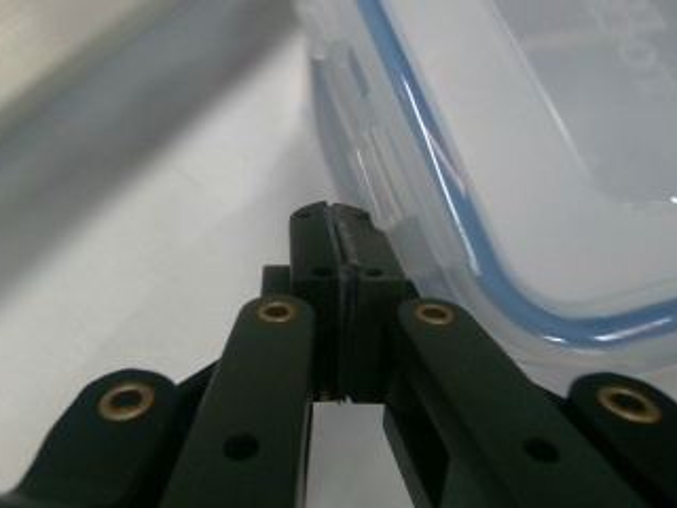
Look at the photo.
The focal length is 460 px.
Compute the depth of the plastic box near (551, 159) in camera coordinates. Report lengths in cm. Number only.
17.4

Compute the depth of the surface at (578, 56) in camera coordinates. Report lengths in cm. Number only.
19.8

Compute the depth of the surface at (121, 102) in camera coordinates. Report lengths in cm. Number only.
15.5

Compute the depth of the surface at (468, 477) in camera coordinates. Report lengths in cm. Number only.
5.5

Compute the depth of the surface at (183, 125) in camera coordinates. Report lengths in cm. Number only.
15.5

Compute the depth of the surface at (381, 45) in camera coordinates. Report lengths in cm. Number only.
16.2

